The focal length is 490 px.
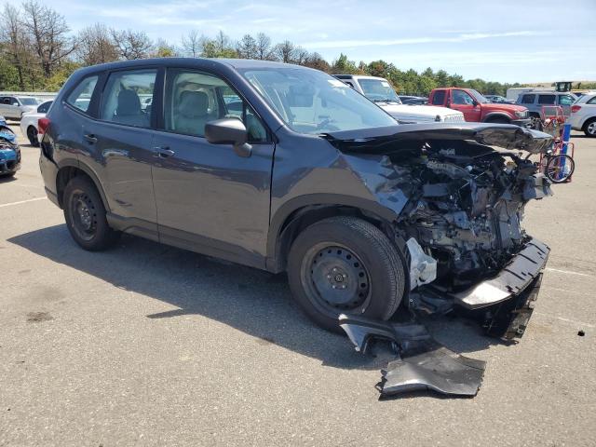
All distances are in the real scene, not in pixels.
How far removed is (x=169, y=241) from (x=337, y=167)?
1.87 m

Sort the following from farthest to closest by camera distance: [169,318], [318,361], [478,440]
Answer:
[169,318] > [318,361] > [478,440]

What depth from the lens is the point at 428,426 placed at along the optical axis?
2490mm

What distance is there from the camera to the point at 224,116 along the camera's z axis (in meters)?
3.89

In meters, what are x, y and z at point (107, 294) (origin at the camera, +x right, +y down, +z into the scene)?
(-1.63, 0.61, 4.15)

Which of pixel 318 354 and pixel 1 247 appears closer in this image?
pixel 318 354

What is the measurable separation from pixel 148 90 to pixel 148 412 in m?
2.87

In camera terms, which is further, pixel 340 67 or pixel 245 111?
pixel 340 67

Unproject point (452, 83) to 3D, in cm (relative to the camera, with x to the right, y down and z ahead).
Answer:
(2332, -2120, 7338)

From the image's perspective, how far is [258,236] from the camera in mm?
3678

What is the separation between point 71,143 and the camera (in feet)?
16.3

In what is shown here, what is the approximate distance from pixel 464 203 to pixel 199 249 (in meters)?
2.15

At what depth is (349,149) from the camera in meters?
3.25

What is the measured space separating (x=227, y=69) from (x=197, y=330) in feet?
6.72

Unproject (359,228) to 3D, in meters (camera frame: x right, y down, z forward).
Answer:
(0.41, 0.03, 3.22)

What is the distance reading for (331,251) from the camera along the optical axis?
3.41 metres

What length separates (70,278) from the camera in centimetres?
451

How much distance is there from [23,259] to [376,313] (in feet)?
12.6

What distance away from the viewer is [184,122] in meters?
4.09

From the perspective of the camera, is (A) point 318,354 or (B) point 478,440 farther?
(A) point 318,354

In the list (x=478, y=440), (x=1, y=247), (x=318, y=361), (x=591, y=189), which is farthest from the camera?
(x=591, y=189)

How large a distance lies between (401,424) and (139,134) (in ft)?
10.5

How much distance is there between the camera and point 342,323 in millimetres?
3148
